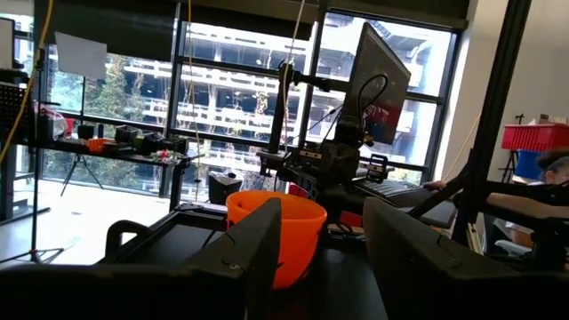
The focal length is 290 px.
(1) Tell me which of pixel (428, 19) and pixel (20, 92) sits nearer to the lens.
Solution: pixel (20, 92)
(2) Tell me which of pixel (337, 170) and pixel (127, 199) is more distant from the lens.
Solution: pixel (127, 199)
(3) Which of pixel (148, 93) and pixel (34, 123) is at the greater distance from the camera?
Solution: pixel (148, 93)
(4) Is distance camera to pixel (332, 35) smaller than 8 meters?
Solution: Yes
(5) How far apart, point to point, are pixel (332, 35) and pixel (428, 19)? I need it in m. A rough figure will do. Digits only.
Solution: 1.1
